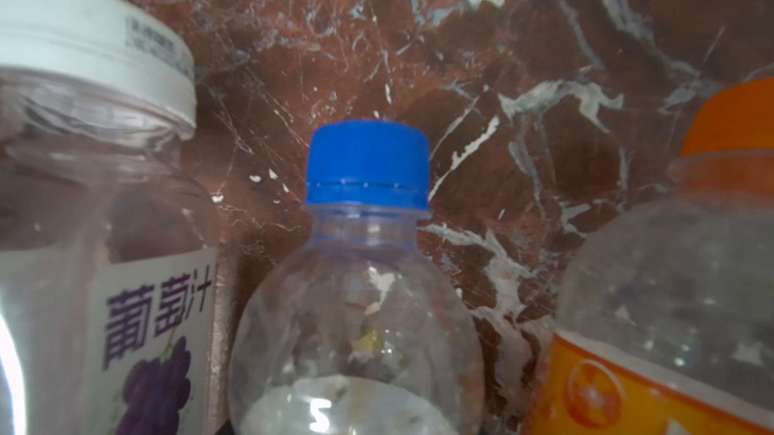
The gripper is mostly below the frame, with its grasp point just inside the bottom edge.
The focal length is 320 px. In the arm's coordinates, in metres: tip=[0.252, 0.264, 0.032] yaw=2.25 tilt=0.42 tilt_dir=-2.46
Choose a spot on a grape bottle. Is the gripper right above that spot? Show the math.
Grape bottle: pixel (84, 44)
Going straight down, the gripper lands at: (343, 393)
Offset right in the image ≈ -0.048 m
Offset up in the image ≈ 0.087 m
Image right, in the arm's axes = (cos(yaw), sin(yaw)) = (cos(2.25), sin(2.25)) = (-0.628, 0.778)
Image up, in the arm's axes = (-sin(yaw), cos(yaw)) = (-0.778, -0.628)
Move = offset right · image right + offset up · image up = -0.048 · (-0.628, 0.778) + 0.087 · (-0.778, -0.628) = (-0.038, -0.092) m
New position = tip + move = (0.252, 0.264) + (-0.038, -0.092) = (0.214, 0.172) m
Distance to move = √((-0.038)² + (-0.092)²) = 0.100 m
Lined up (within 0.02 m)? 0.100 ≥ 0.02, so no
